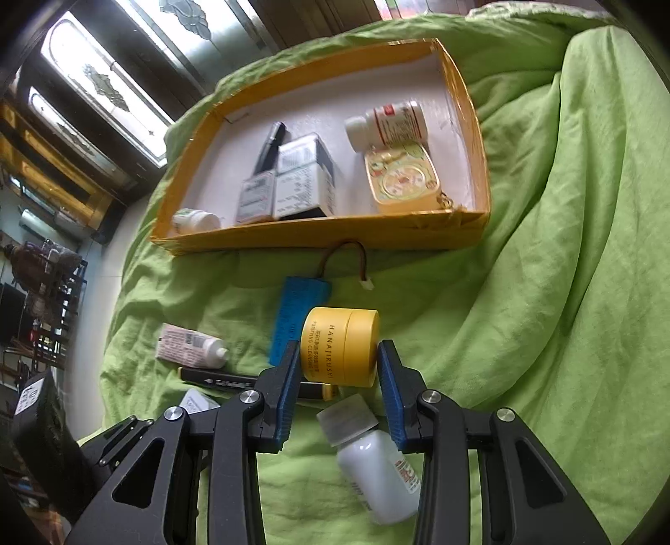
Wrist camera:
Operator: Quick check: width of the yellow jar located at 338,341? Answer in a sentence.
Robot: The breadth of the yellow jar located at 338,341 is about 3.4 cm.
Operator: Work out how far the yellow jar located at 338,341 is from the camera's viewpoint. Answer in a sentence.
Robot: Measured from the camera, the yellow jar located at 338,341 is 11.1 cm away.
